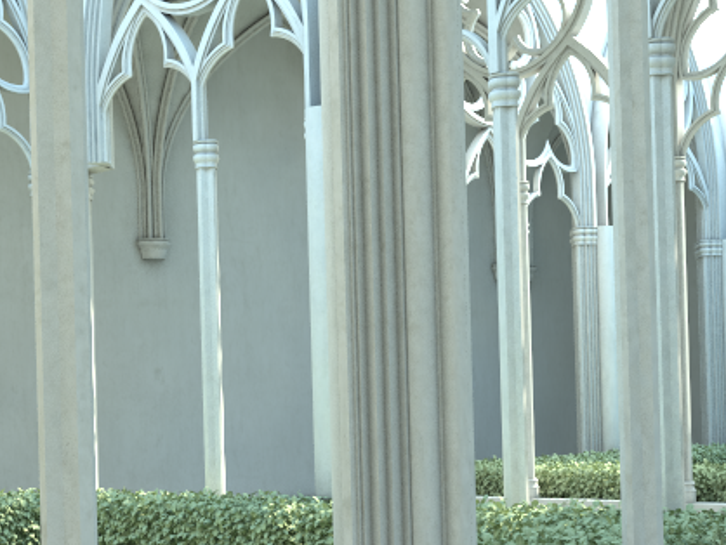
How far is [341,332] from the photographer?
5.91m

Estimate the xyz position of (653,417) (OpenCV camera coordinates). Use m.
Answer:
(1.35, 0.68, 7.28)

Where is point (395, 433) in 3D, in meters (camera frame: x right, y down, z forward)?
(0.12, 0.61, 5.90)

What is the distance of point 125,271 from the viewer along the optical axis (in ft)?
69.6

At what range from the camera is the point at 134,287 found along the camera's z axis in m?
21.3

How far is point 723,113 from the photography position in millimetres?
25789

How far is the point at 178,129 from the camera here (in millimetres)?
22139

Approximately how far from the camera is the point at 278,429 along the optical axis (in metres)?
23.1

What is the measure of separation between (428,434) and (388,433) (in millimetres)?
152

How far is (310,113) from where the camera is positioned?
12.6m

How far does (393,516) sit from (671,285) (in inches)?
206

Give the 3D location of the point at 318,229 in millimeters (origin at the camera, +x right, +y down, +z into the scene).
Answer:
(-361, -339, 12467)

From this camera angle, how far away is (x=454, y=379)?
5.91 m

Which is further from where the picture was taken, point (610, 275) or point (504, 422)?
point (610, 275)

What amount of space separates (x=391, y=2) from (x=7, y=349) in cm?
1451

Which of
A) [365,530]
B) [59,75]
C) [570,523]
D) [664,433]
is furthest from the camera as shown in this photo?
[664,433]

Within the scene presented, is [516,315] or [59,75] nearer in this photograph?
[59,75]

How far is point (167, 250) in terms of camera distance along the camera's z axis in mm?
21806

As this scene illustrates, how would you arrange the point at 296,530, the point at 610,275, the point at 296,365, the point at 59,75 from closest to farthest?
the point at 59,75 → the point at 296,530 → the point at 610,275 → the point at 296,365

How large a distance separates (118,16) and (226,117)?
25.1ft

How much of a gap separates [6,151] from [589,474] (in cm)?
858

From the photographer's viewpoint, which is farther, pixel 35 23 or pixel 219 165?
pixel 219 165

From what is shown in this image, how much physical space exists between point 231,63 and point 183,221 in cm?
262
